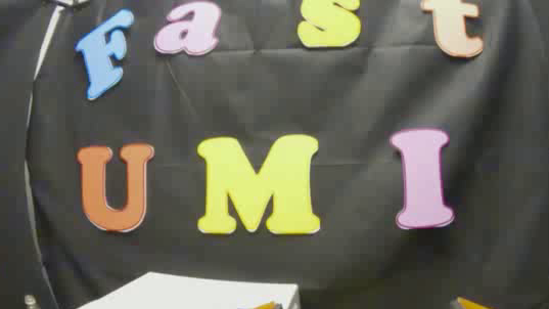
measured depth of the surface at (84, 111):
1073 millimeters
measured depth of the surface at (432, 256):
813 millimeters
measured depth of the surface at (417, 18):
916 millimeters
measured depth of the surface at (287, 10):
1005 millimeters
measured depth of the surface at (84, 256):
1015 millimeters
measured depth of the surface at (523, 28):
813 millimeters
